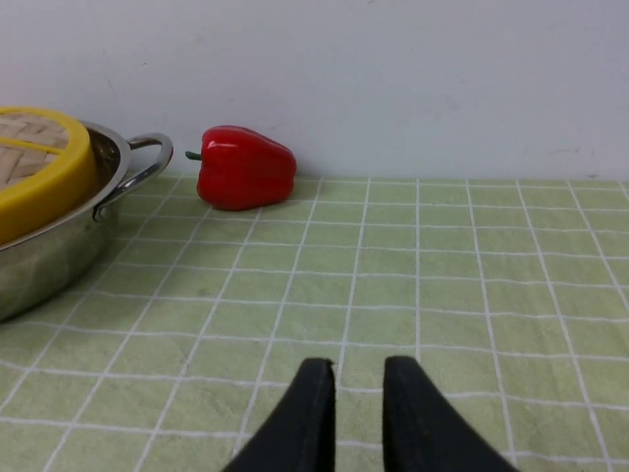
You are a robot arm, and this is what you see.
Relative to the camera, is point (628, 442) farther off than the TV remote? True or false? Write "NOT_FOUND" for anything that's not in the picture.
NOT_FOUND
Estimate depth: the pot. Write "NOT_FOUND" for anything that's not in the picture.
14 inches.
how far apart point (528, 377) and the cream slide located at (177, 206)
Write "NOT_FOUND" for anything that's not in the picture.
NOT_FOUND
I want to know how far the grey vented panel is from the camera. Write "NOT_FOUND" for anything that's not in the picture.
NOT_FOUND
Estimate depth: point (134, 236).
20 inches.
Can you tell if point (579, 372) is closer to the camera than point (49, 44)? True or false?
True.
